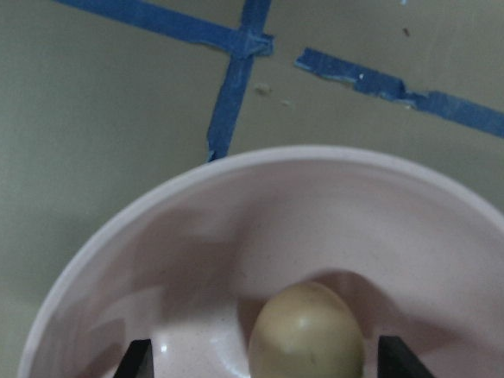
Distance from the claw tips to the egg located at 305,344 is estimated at 30 mm.
